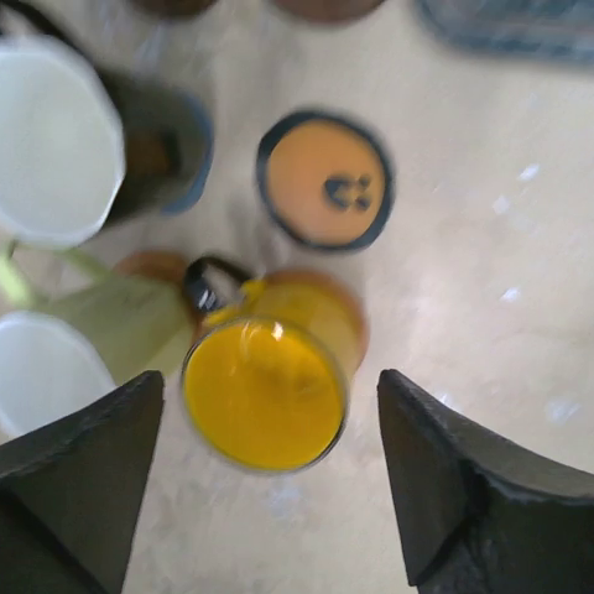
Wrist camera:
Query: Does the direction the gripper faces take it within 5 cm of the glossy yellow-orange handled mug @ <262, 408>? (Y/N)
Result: N.
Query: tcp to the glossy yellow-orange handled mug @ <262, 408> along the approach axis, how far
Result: 5.1 cm.
